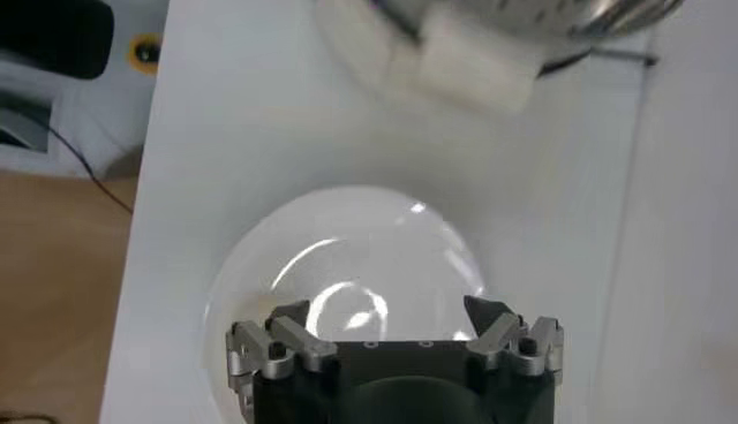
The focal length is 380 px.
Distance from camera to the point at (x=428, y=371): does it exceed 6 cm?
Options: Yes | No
Yes
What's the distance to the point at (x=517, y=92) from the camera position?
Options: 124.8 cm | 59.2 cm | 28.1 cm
28.1 cm
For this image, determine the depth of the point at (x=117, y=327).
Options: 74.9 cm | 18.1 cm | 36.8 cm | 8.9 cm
36.8 cm
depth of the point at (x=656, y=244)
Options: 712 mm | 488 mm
488 mm
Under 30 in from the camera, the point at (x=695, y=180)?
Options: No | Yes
Yes
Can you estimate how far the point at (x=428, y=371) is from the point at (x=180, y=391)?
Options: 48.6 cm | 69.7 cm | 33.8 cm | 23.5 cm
33.8 cm
